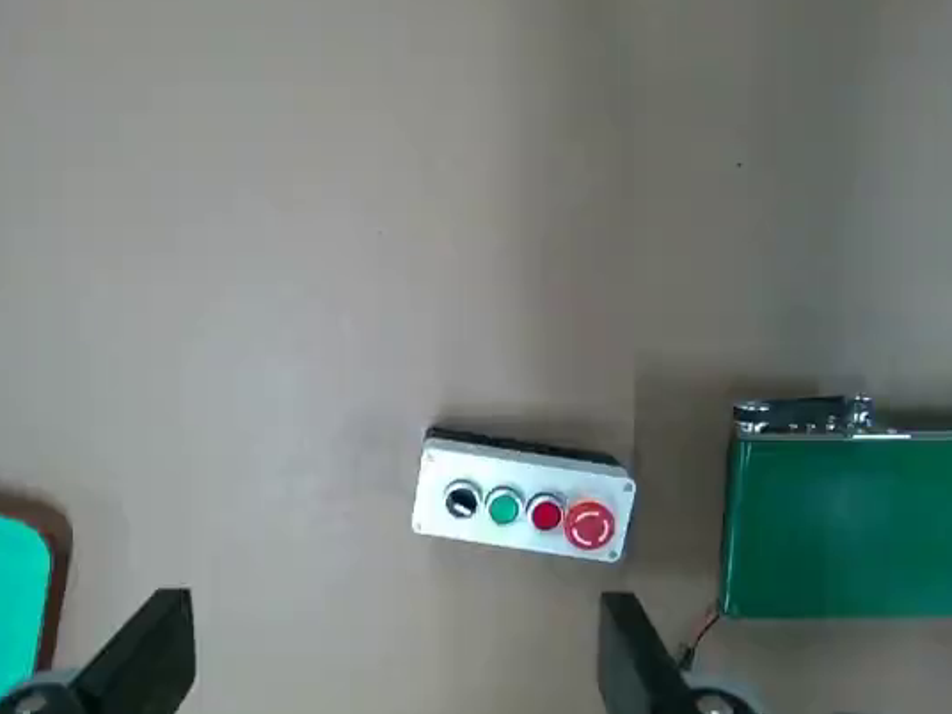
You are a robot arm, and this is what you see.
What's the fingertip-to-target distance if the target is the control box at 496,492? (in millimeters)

385

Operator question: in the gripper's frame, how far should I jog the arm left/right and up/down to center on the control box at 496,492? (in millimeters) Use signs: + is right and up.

[47, -85]

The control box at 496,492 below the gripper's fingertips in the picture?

no

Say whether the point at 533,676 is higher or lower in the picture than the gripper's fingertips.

lower

